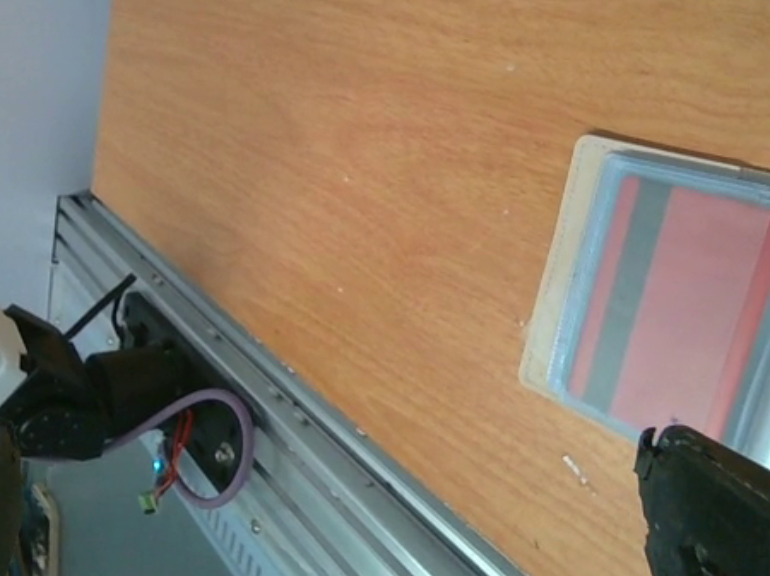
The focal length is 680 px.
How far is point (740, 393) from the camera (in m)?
0.209
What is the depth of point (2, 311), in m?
0.424
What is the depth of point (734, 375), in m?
0.209
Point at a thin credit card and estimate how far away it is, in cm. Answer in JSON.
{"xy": [692, 257], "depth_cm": 21.7}
